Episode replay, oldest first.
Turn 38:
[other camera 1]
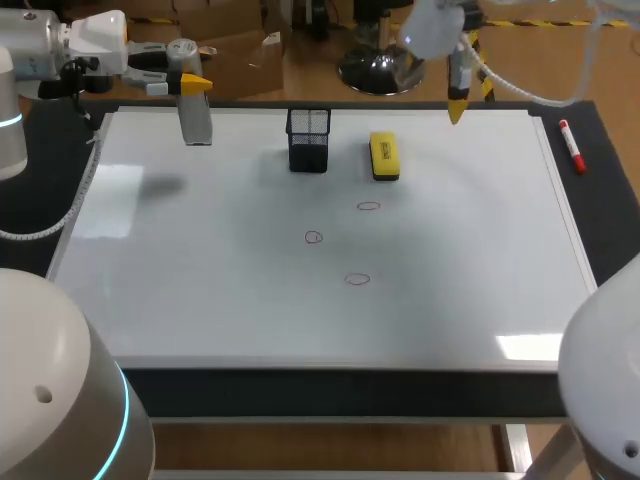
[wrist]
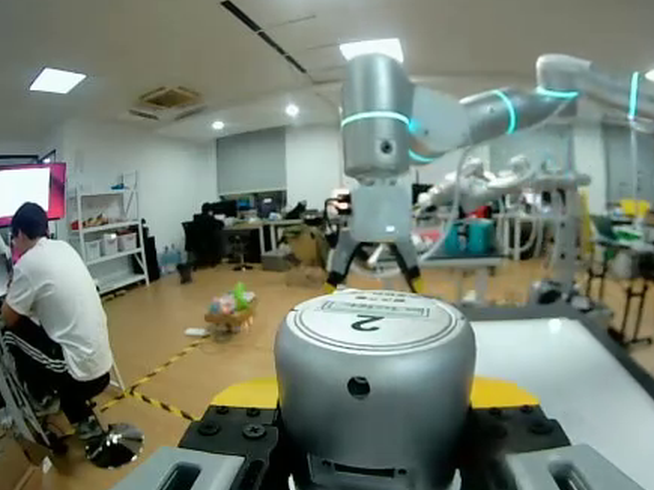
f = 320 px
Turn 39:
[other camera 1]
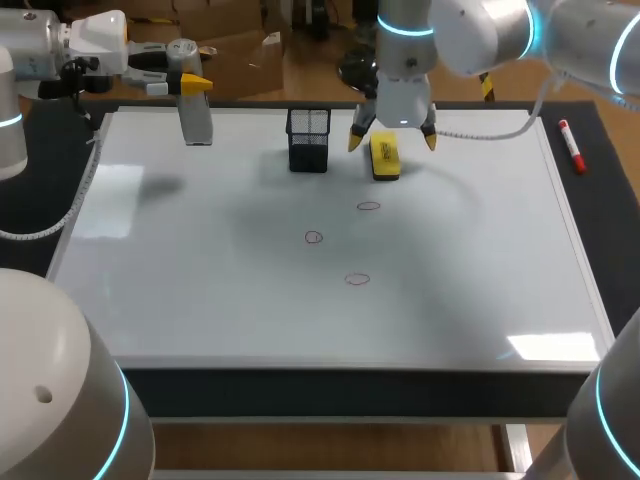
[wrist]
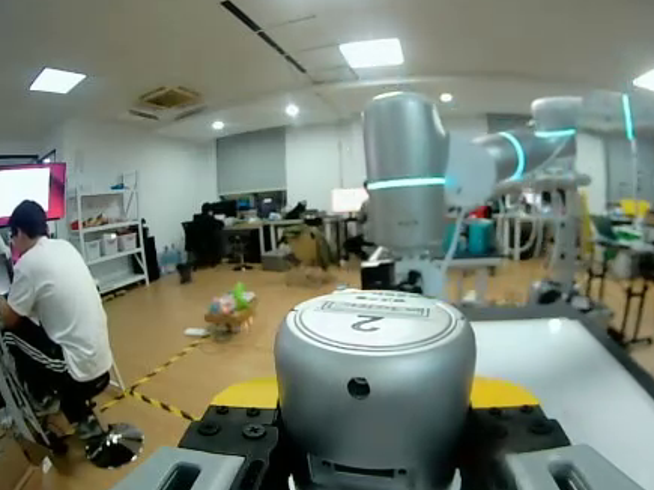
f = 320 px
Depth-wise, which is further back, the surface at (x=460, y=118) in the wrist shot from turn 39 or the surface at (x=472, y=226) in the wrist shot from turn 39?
surface at (x=460, y=118) in the wrist shot from turn 39
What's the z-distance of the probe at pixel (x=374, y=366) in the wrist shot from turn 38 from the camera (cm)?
6
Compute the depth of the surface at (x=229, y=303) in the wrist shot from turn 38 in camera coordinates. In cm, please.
263
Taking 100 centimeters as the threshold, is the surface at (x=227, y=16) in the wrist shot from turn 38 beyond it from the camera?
yes
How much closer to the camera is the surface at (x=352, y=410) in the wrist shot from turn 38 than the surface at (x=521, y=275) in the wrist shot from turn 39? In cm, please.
342
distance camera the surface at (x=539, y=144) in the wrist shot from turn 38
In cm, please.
392
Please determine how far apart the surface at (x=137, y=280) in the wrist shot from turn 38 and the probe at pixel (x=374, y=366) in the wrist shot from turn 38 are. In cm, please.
501
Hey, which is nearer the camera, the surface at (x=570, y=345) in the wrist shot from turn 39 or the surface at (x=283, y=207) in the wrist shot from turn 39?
surface at (x=570, y=345) in the wrist shot from turn 39
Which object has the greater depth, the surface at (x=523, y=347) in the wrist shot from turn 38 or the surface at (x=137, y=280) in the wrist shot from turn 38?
surface at (x=137, y=280) in the wrist shot from turn 38
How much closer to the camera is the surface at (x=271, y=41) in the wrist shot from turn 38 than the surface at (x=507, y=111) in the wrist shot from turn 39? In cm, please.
173
